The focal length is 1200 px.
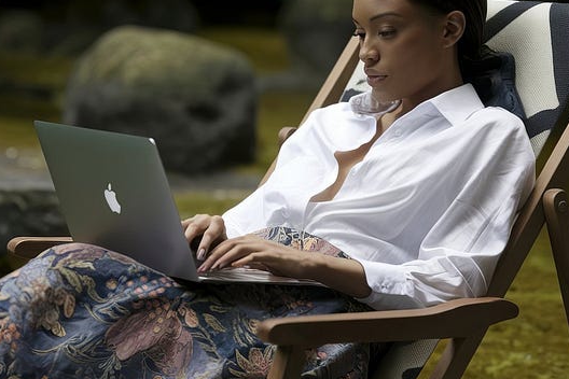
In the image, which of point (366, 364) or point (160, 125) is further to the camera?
point (160, 125)

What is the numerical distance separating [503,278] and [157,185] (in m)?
0.74

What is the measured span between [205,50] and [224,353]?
15.1ft

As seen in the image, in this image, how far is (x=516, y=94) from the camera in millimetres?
2641

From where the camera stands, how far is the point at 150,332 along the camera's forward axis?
2.18 m

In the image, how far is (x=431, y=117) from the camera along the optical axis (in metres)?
2.55

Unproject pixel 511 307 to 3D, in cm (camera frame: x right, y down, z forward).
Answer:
(43, 23, 230)

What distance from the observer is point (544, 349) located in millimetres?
3877

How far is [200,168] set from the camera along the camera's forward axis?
6522 millimetres

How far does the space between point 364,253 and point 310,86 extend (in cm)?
764

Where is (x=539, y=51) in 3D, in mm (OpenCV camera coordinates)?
(569, -309, 2677)

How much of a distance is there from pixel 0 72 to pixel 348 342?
793 centimetres

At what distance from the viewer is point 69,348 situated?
2.12 metres

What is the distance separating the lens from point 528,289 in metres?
4.52

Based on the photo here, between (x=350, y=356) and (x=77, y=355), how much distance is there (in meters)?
0.55

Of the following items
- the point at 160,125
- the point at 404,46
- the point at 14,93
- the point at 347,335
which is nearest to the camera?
the point at 347,335

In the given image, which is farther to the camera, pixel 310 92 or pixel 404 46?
pixel 310 92

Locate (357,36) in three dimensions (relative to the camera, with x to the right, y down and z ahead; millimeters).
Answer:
(165, -349, 2723)

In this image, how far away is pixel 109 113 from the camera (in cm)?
653

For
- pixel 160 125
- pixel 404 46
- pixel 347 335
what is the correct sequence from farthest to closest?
1. pixel 160 125
2. pixel 404 46
3. pixel 347 335

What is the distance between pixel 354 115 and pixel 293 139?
16 centimetres

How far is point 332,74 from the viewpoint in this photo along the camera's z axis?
3.04m

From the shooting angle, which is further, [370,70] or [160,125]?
[160,125]
